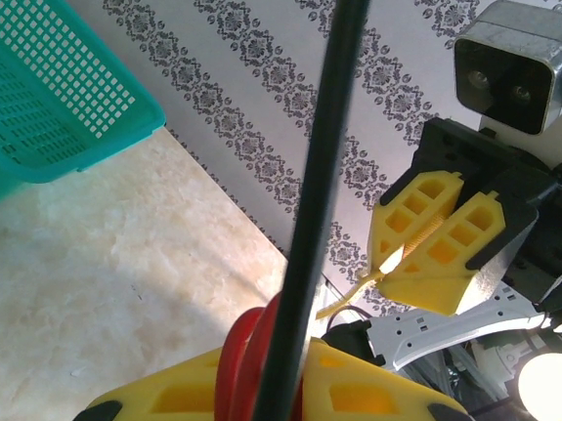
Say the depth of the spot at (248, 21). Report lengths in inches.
26.3 in
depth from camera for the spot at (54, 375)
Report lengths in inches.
12.8 in
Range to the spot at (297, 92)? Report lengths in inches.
27.6 in
